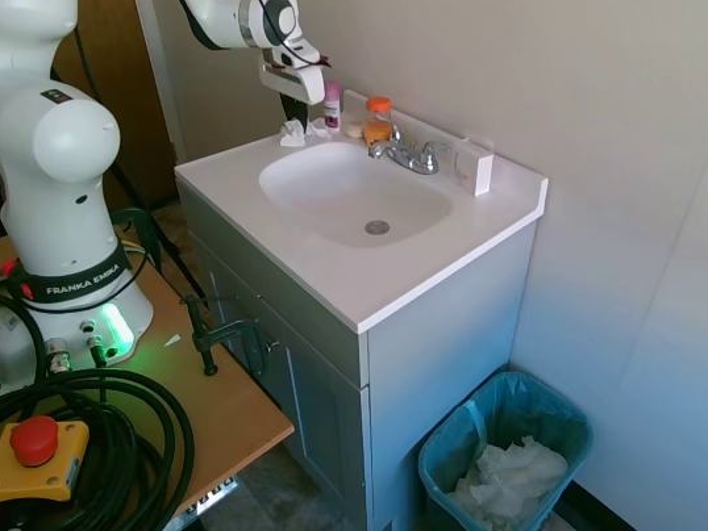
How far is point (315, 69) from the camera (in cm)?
105.4
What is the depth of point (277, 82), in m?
1.13
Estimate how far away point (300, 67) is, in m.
1.04
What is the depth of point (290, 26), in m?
0.98
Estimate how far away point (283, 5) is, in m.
0.95
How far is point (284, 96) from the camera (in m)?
1.15
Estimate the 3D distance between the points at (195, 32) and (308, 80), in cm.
22.0
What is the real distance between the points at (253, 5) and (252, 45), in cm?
7.2
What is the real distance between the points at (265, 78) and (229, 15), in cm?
24.1
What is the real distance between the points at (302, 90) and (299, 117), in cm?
8.9
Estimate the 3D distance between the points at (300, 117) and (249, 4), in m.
0.28
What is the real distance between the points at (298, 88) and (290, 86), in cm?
3.0
